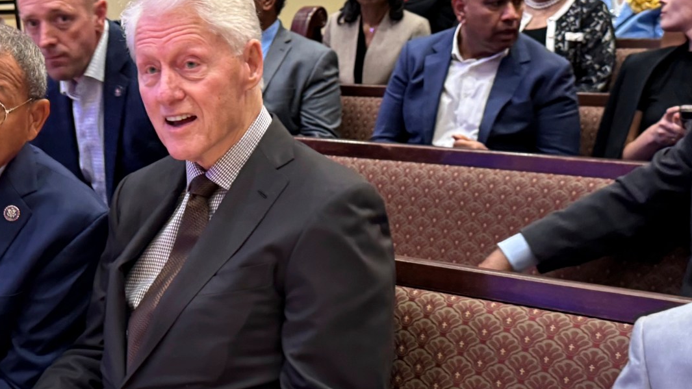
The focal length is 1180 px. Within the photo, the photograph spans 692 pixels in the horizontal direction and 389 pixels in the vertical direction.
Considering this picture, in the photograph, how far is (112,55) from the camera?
3053 mm

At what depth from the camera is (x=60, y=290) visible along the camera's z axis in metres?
2.17

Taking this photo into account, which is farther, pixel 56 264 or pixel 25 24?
pixel 25 24

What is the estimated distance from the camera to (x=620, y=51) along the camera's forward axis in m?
4.80

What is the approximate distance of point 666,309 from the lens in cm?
181

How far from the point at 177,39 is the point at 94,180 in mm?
1223

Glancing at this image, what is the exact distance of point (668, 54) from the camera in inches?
133

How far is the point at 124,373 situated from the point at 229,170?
380mm

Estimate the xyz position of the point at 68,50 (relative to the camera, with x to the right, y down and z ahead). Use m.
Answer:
(-0.71, -0.37, 2.98)

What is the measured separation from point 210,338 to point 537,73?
2.03m

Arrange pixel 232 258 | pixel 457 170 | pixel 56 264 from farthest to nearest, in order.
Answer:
pixel 457 170 → pixel 56 264 → pixel 232 258

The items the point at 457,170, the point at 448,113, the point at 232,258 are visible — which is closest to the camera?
the point at 232,258

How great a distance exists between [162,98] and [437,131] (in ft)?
6.58

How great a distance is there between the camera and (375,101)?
14.3ft

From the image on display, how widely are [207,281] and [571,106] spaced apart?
6.70ft

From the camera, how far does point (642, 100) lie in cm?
341

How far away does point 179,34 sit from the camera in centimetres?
191

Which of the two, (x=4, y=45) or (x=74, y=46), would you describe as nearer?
(x=4, y=45)

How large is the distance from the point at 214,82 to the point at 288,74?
87.5 inches

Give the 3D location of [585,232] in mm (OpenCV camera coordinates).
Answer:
(479, 76, 2483)

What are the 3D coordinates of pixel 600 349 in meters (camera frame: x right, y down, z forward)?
(0.38, 0.23, 1.87)

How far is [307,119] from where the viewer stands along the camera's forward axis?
4101mm

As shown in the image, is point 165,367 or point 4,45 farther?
point 4,45
